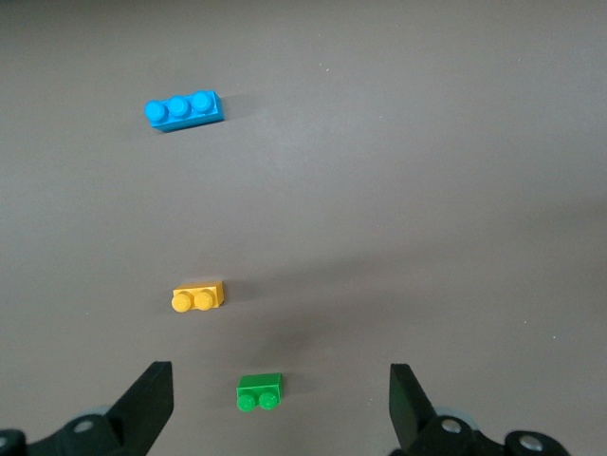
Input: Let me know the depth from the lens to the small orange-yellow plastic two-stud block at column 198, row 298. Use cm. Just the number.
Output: 50.8
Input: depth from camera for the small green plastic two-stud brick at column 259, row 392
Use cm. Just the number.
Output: 52.9
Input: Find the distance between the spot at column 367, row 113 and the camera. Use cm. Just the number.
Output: 53.0
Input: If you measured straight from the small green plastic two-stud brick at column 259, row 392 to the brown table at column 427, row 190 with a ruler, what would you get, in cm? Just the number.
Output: 38.3
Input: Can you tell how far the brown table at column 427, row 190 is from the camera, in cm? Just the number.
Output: 54.2
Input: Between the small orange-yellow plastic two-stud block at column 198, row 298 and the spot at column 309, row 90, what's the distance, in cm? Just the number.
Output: 33.3
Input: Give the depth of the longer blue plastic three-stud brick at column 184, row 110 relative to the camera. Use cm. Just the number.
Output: 48.3
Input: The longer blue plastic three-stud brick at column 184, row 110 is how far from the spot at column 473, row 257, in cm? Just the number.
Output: 46.4
